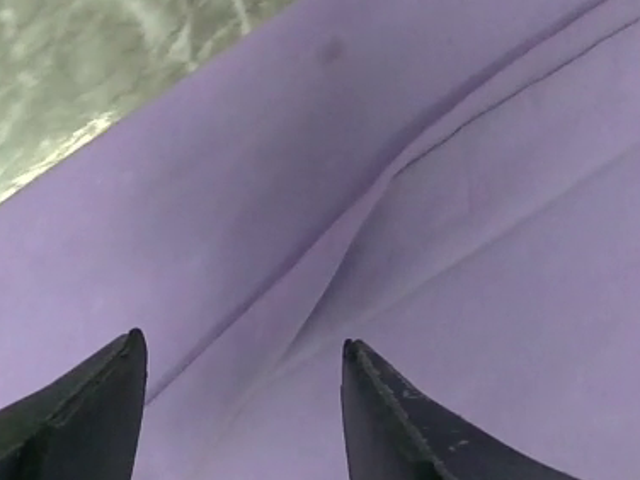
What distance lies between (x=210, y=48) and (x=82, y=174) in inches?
1.94

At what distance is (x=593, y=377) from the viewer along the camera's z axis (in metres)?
0.219

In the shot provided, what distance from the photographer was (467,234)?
20.3 centimetres

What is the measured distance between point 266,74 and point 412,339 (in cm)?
9.0

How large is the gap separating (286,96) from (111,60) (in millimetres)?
48

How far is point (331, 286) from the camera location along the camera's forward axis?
0.199m

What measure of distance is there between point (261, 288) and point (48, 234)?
0.206 ft

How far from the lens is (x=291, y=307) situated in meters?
0.198

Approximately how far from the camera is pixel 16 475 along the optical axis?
0.072 m

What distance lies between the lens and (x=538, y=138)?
200 mm

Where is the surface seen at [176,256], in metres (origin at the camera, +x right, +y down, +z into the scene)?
(-0.042, 0.005, 0.190)

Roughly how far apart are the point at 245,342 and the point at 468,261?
7.1 centimetres

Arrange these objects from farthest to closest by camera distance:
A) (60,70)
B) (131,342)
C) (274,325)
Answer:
(274,325)
(60,70)
(131,342)

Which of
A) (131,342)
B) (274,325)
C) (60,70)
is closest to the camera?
(131,342)

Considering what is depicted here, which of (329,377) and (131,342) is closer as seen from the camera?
(131,342)

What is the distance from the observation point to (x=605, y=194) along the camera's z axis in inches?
8.16

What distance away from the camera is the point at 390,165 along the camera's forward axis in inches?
7.67

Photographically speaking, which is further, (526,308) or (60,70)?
(526,308)

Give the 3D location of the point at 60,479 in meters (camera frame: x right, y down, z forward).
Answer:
(-0.035, 0.032, 0.086)

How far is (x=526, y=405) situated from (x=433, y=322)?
44 mm

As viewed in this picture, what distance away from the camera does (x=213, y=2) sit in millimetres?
179

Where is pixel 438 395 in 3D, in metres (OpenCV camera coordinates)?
(0.037, 0.049, 0.212)
